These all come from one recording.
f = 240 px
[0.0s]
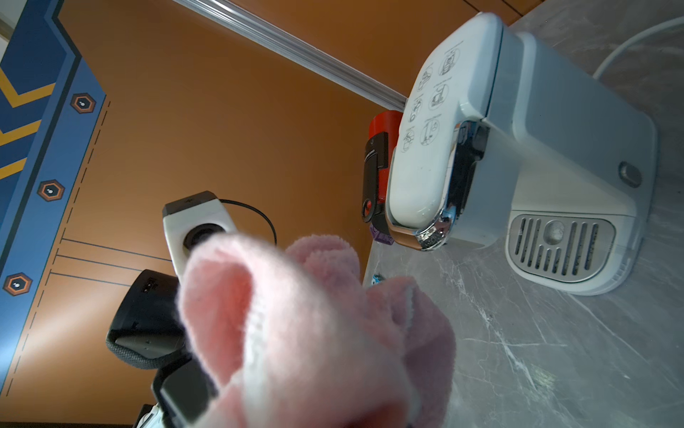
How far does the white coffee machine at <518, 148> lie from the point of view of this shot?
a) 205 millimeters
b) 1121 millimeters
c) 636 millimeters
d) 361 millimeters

a) 205 millimeters

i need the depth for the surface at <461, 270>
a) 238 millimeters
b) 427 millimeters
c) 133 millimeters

b) 427 millimeters

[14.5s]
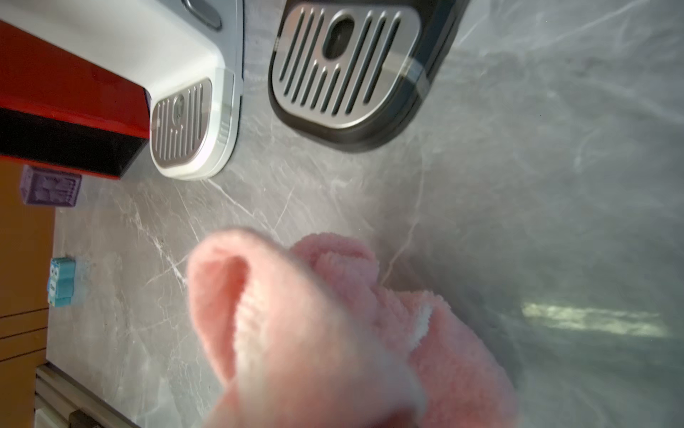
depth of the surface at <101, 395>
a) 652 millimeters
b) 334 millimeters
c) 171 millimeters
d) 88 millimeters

b) 334 millimeters

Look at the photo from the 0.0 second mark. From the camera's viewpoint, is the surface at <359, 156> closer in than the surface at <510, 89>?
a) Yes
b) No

b) No

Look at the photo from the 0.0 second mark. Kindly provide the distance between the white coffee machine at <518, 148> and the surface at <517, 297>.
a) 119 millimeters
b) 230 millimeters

b) 230 millimeters

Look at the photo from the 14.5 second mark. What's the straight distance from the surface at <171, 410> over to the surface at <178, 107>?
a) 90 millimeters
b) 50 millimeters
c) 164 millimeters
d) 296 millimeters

d) 296 millimeters

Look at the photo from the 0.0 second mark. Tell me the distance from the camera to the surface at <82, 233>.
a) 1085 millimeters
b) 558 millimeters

b) 558 millimeters

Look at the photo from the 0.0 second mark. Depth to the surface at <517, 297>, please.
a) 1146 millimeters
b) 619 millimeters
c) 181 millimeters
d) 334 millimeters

d) 334 millimeters

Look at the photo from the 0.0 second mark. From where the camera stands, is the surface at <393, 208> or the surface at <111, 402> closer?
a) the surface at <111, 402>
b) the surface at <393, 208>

b) the surface at <393, 208>

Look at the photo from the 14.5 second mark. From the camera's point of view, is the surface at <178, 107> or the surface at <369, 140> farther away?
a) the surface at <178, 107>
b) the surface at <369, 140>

a) the surface at <178, 107>

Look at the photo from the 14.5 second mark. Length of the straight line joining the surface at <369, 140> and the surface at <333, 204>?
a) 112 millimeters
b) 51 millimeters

b) 51 millimeters

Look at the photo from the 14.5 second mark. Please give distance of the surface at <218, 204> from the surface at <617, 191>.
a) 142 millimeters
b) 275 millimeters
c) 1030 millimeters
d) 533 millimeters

b) 275 millimeters

